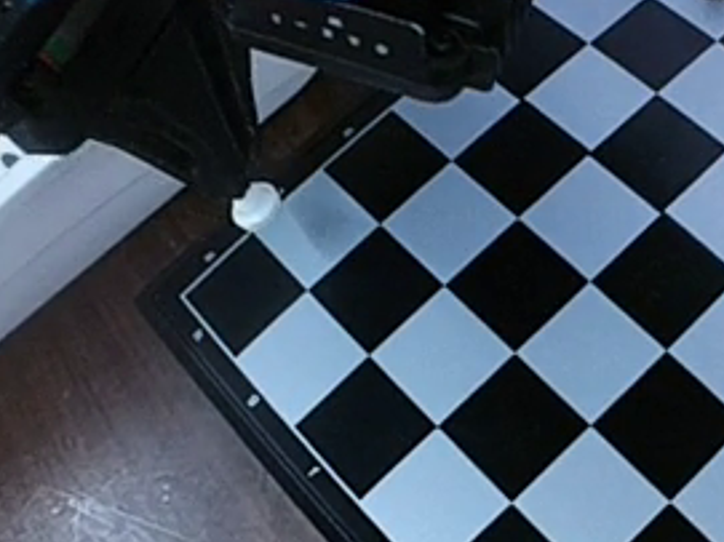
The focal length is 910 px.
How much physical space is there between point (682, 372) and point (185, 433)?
16.3cm

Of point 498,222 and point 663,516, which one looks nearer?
point 663,516

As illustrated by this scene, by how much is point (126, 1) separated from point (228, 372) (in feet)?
0.45

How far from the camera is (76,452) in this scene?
311 millimetres

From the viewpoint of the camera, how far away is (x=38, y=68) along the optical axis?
170 millimetres

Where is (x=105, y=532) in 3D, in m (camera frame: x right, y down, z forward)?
(-0.090, 0.087, 0.295)

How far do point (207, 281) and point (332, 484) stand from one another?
0.08 metres

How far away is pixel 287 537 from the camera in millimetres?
277

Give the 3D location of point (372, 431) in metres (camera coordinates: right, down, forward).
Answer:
(0.003, 0.047, 0.266)

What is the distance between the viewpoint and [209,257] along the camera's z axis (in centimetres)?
30.7

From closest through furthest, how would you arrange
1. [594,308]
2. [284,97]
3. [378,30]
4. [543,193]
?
[378,30], [594,308], [543,193], [284,97]

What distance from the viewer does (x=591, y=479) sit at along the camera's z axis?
24.3cm

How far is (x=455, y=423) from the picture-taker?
0.26 m

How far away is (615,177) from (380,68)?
14.3 cm

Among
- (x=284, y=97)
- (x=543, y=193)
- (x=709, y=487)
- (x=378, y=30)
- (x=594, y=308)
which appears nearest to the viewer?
(x=378, y=30)

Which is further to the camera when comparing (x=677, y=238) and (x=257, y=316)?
(x=257, y=316)

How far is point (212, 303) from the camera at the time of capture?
29.9 centimetres

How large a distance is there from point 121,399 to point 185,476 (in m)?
0.04

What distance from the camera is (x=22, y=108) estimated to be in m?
0.17

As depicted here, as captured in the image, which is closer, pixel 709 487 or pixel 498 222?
pixel 709 487

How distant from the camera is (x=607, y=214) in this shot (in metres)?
0.27

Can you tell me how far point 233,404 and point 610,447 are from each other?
11.7 cm

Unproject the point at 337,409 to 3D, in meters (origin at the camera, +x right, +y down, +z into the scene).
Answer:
(-0.007, 0.042, 0.272)
